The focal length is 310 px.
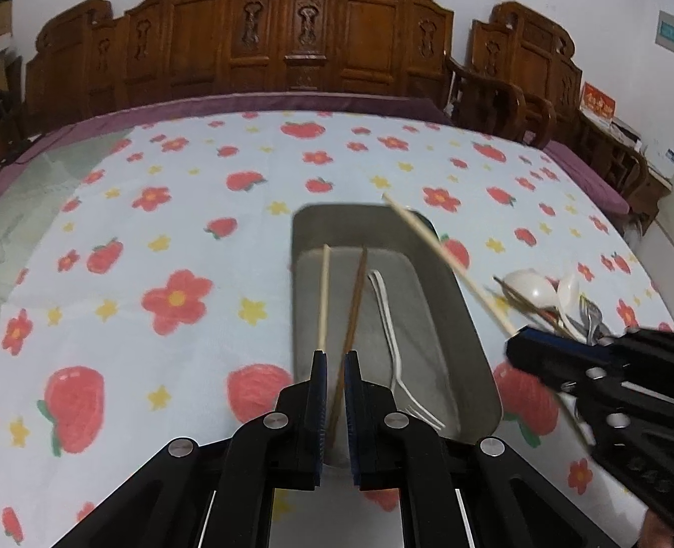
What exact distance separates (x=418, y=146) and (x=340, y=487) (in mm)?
523

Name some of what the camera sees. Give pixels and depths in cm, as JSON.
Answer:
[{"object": "brown chopstick", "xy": [358, 289], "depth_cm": 26.9}, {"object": "pale chopstick", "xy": [324, 294], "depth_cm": 25.9}, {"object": "grey metal tray", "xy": [467, 324], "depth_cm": 20.0}, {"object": "white plastic fork", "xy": [388, 324], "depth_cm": 24.7}]

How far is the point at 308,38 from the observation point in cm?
93.9

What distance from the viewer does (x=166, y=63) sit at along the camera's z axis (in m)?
0.902

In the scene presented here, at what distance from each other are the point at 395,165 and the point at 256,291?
299mm

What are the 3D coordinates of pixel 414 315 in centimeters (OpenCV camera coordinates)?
(6.7, 3.5, 25.8)

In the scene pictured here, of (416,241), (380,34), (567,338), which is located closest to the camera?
(567,338)

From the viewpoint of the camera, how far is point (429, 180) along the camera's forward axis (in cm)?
42.2

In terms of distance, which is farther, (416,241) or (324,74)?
(324,74)

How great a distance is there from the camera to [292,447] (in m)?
0.073

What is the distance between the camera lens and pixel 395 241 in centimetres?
29.8

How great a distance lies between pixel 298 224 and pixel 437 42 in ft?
4.089

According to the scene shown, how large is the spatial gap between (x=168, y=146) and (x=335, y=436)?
0.513 m

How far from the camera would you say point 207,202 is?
1.121 ft

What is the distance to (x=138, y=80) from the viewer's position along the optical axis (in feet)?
2.993

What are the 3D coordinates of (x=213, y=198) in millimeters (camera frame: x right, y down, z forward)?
(-150, -93, 347)

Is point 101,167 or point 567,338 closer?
point 567,338

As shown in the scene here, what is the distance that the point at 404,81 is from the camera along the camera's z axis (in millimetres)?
1060
